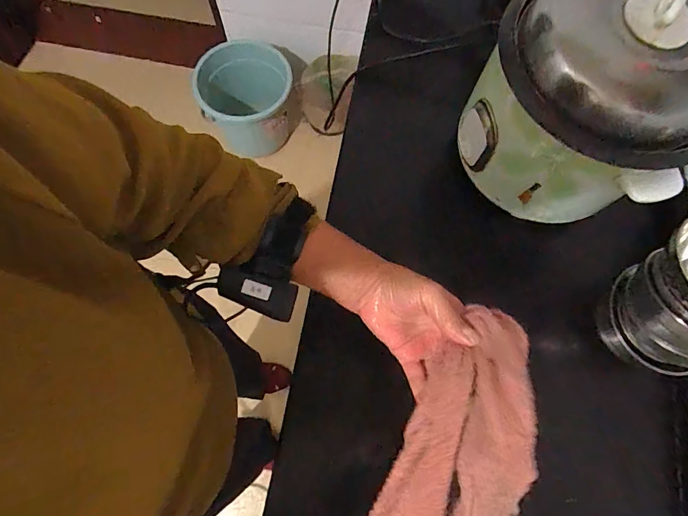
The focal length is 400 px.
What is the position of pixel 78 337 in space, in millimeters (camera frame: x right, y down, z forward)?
(-141, 42, 215)

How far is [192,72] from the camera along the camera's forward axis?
147.2 cm

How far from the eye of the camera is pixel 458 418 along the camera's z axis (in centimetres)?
30.5

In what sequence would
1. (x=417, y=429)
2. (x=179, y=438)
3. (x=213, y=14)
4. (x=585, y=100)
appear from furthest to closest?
(x=213, y=14) → (x=585, y=100) → (x=417, y=429) → (x=179, y=438)

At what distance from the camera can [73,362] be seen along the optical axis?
216mm

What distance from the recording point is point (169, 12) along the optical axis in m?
1.805

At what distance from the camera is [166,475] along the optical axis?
251 mm

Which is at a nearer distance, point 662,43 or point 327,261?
point 327,261

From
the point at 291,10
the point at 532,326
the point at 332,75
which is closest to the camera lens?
the point at 532,326

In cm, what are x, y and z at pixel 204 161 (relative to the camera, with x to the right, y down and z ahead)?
(-11.5, -8.0, 33.4)

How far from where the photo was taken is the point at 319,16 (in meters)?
1.578

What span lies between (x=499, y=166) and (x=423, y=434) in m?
0.389

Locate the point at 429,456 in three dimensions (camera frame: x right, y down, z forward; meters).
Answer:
(0.066, 0.152, 0.310)

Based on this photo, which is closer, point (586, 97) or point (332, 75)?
point (586, 97)

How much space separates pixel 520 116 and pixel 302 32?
142.2cm

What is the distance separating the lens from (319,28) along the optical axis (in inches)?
63.51

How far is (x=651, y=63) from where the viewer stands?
1.419 ft

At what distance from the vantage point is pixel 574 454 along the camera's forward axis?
2.269ft

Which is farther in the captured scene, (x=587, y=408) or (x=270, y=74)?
(x=270, y=74)

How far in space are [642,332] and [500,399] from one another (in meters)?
0.340

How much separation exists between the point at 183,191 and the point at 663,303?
52.4 cm

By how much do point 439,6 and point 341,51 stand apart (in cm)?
50.7

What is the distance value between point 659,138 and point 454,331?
1.087 ft
